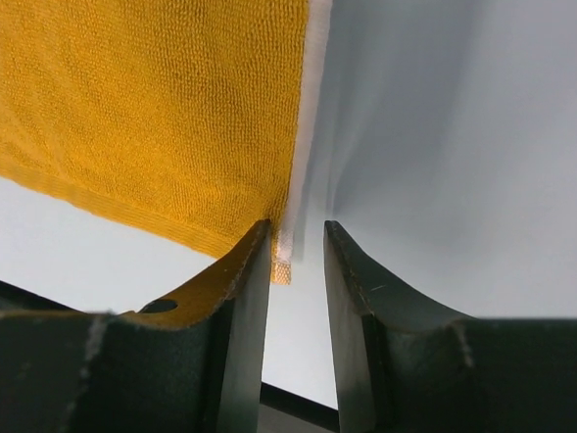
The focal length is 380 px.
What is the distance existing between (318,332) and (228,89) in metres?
0.130

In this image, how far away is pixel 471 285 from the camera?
0.512ft

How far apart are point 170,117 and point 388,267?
0.115 metres

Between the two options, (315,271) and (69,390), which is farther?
(315,271)

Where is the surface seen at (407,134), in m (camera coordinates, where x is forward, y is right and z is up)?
(0.136, 0.042, 0.030)

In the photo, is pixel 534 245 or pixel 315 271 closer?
pixel 534 245

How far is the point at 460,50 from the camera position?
11.7 cm

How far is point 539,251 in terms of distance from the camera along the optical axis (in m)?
0.138

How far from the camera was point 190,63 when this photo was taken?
15.1 centimetres

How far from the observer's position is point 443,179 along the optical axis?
13.9 centimetres

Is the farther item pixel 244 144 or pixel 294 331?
pixel 294 331

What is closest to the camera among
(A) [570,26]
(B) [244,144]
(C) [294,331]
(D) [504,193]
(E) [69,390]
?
(E) [69,390]

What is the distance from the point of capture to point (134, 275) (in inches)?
9.47

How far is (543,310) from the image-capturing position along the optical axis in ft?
0.490

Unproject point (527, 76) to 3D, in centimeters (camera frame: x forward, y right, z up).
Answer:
(11.4, 7.2, 4.2)

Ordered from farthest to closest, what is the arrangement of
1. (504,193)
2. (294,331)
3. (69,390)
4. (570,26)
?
(294,331) → (504,193) → (570,26) → (69,390)

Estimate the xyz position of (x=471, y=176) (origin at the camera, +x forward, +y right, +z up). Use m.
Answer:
(0.134, 0.065, 0.014)

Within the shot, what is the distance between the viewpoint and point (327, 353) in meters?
0.210

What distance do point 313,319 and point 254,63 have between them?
128 mm

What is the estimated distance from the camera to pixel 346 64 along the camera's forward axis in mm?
132

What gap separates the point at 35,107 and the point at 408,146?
186 mm

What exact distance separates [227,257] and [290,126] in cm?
6.1

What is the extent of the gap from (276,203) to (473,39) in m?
0.094
